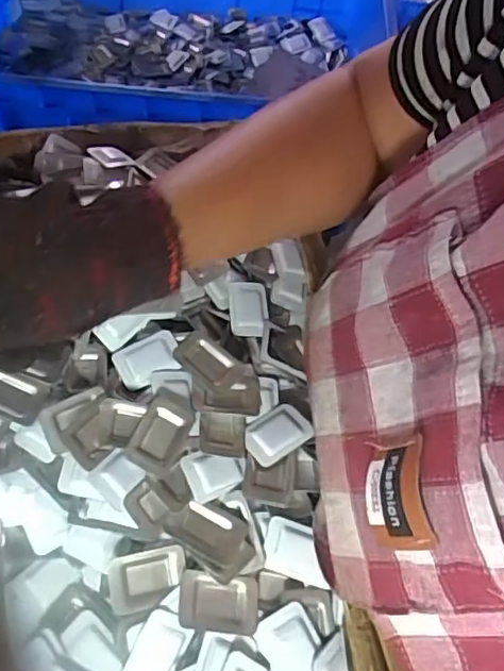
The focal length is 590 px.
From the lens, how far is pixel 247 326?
1.291 feet

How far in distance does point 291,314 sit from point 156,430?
133mm

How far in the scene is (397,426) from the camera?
0.269 metres

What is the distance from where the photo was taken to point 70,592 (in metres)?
0.310

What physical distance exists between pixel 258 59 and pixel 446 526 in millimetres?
720

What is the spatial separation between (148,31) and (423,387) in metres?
0.691

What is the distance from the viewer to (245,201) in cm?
34.3

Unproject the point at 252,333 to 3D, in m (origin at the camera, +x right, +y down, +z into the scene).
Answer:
(-0.002, -0.003, 0.393)

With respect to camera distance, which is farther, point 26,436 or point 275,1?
point 275,1

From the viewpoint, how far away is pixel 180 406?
0.336m

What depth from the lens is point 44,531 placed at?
313 millimetres

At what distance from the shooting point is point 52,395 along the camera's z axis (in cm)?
32.7

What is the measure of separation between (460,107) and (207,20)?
66.6 centimetres

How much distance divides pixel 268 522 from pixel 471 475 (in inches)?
5.18

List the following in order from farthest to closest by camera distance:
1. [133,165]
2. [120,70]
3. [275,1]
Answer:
1. [275,1]
2. [120,70]
3. [133,165]

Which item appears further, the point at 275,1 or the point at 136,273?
the point at 275,1

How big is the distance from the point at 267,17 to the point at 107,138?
50.2cm

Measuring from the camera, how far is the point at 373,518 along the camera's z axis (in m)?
0.258

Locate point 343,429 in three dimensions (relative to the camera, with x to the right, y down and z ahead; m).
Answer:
(0.042, 0.044, 0.300)

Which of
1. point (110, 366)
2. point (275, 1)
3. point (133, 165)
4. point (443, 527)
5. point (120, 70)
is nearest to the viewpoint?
point (443, 527)

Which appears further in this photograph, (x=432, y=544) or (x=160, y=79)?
(x=160, y=79)

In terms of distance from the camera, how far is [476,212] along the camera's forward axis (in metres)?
0.257

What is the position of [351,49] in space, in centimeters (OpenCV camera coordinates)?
(13.4, -40.4, 83.9)
